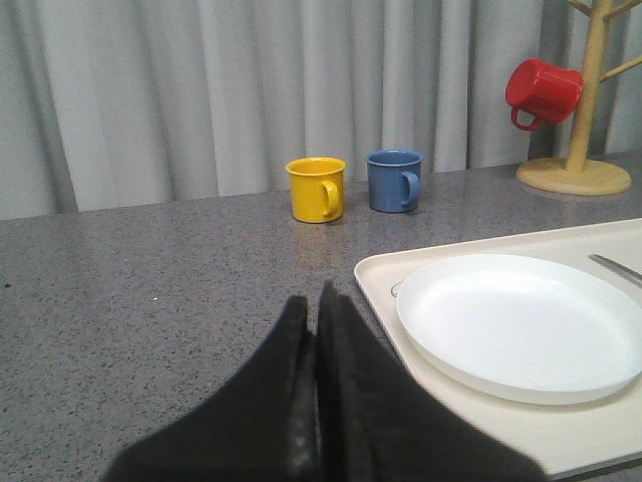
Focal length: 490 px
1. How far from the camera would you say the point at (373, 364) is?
Roughly 3.4 in.
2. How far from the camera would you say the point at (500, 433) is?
Roughly 12.0 in.
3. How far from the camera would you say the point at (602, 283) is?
Roughly 16.5 in.
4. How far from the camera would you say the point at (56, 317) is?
Roughly 17.7 in.
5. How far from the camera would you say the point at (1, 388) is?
Roughly 14.3 in.
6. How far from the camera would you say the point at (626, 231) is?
Roughly 22.1 in.
